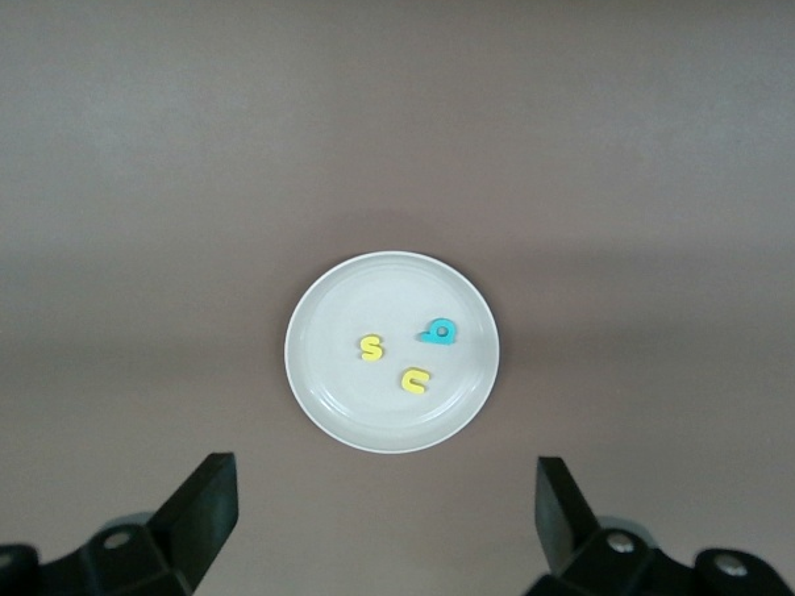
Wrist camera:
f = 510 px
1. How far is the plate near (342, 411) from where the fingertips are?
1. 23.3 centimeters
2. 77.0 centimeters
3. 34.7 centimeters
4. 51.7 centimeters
3. 34.7 centimeters
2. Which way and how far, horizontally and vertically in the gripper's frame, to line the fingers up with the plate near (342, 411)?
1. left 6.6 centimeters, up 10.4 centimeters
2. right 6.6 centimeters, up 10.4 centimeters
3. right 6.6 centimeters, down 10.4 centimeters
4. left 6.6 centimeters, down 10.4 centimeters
4. left 6.6 centimeters, down 10.4 centimeters
